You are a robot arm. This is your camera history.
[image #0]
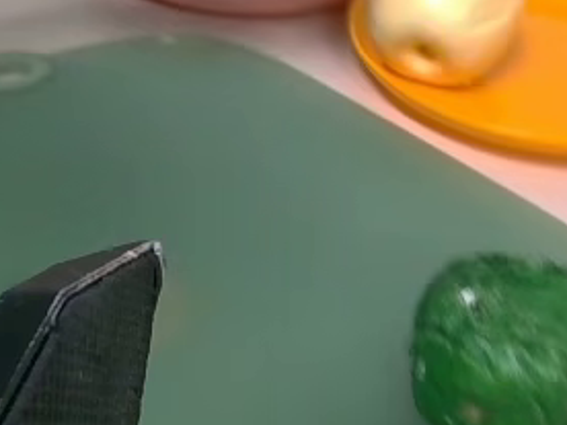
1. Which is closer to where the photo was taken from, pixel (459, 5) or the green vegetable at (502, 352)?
green vegetable at (502, 352)
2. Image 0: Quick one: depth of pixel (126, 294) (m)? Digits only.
0.091
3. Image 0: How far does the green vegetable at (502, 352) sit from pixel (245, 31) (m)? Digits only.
0.273
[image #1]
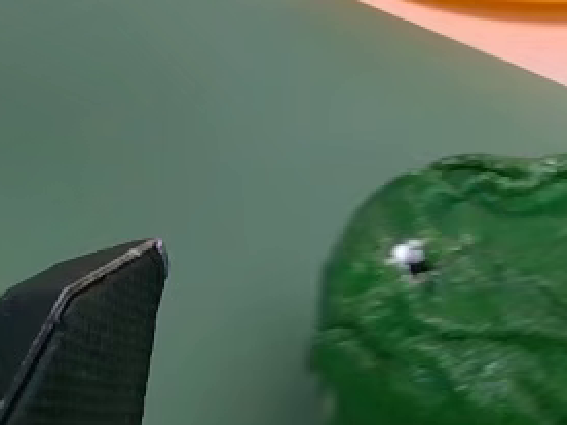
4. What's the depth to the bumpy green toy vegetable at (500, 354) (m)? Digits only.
0.096
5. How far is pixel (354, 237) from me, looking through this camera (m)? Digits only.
0.116
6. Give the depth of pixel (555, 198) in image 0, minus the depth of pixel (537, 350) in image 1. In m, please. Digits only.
0.233
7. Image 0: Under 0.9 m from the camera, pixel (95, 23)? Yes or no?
Yes.
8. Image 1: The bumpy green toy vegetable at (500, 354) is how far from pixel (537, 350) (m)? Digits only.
0.005
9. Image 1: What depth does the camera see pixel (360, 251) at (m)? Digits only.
0.113
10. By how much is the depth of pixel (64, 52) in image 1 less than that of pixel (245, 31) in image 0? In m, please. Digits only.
0.193
